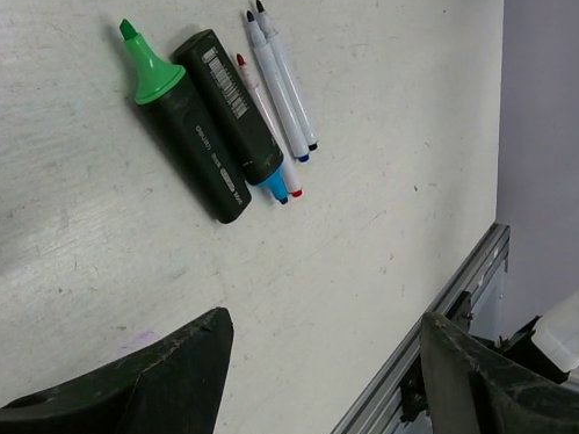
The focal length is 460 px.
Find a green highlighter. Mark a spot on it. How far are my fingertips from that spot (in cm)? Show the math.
Where the fingertips would meet: at (324, 321), depth ~ 14.9 cm
Green highlighter: at (167, 98), depth ~ 18.8 cm
Forward = object depth - fingertip depth = 18.8 - 14.9 = 3.9 cm
Right of the fingertips ~ -6.6 cm
Down from the fingertips ~ -8.8 cm
Distance = sqrt(forward**2 + right**2 + down**2) = sqrt(3.9**2 + (-6.6)**2 + (-8.8)**2) = 11.7 cm
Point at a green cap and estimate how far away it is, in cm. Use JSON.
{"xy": [159, 74], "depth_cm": 18.4}
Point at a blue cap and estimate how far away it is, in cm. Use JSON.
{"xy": [273, 183], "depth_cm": 25.7}
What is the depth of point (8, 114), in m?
0.155
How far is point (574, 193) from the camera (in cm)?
67.3
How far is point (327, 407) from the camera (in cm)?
38.0
